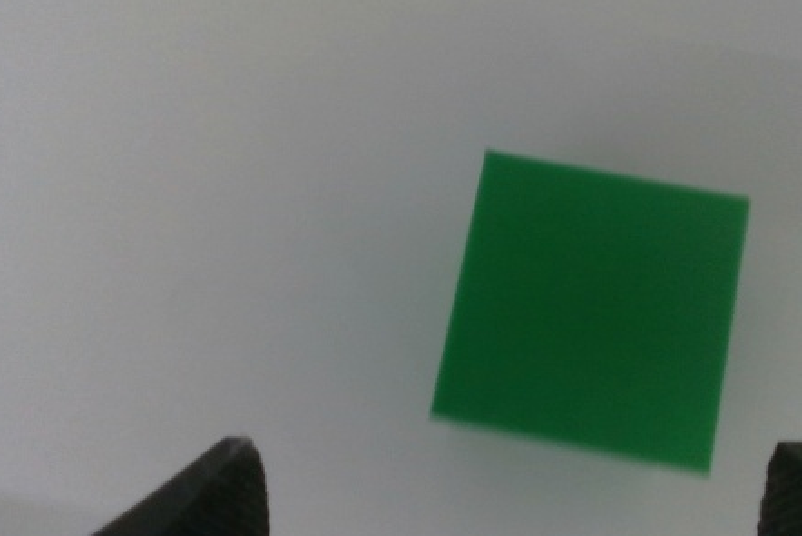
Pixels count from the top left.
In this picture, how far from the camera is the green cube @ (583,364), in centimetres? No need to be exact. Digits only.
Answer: 16
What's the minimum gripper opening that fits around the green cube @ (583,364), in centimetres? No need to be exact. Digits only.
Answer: 5
